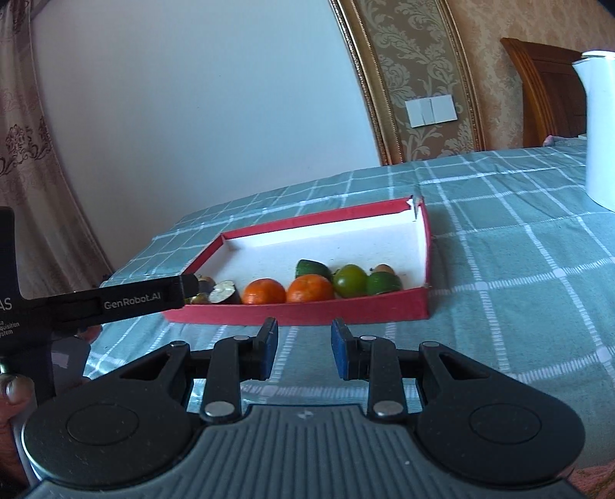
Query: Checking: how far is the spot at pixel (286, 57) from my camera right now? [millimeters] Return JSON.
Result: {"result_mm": 762}
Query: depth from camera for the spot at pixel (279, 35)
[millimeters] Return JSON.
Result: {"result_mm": 724}
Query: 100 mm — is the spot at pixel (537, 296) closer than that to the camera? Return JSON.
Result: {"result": false}
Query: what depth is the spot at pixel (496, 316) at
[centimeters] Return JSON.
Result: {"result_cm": 19.6}
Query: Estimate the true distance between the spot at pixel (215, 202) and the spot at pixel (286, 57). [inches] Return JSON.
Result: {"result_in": 22.7}
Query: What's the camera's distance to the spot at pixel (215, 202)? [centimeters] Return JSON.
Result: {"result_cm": 101.4}
